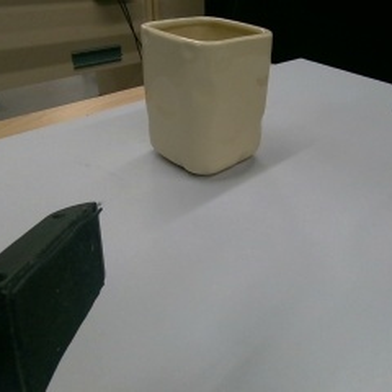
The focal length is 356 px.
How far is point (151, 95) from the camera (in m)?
0.28
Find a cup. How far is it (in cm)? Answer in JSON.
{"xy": [208, 92], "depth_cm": 24.9}
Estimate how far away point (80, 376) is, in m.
0.16
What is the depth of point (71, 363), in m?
0.16
